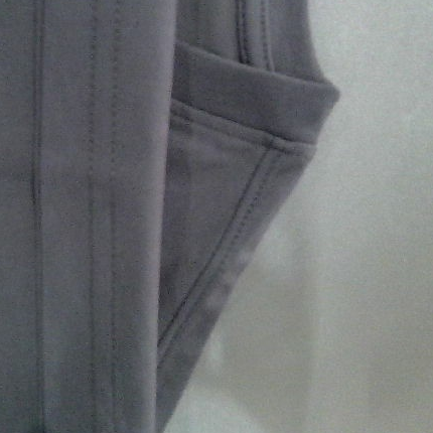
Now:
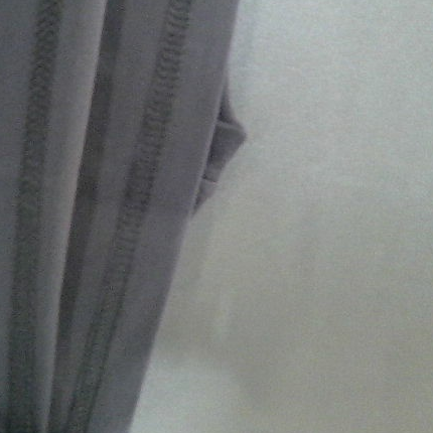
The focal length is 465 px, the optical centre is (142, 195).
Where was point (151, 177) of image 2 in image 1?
[252, 149]
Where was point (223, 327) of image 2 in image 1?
[339, 290]
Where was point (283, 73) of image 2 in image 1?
[363, 24]
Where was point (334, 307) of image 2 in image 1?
out of view
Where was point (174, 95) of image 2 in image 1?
[265, 62]
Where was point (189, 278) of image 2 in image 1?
[300, 245]
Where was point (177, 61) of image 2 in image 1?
[263, 28]
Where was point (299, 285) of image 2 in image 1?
[407, 236]
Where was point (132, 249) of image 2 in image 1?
[243, 224]
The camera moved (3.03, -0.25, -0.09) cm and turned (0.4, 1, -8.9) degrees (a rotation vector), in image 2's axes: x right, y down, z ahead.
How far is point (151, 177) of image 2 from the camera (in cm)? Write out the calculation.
In image 1: (252, 149)
Lens distortion: small
Without the rotation = (252, 149) rotated by (-0.4, -1, 8.9) degrees = (249, 169)
Parallax in x = 249 - 151 = 98 px
Pixels from centre = 249 - 142 = 107 px
Depth = (focal length × move right - pixels from centre × move ahead) / parallax = (465 × 3.03 - 107 × (-0.09)) / 98 = (1408.95 - (-9.63)) / 98 = 1418.58 / 98 = 14.5 cm
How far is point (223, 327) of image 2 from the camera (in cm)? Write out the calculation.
In image 1: (339, 290)
Lens distortion: small
Without the rotation = (339, 290) rotated by (-0.4, -1, 8.9) degrees = (313, 321)
Parallax in x = 313 - 223 = 90 px
Pixels from centre = 313 - 142 = 171 px
Depth = (focal length × move right - pixels from centre × move ahead) / parallax = (465 × 3.03 - 171 × (-0.09)) / 90 = (1408.95 - (-15.39)) / 90 = 1424.34 / 90 = 15.8 cm
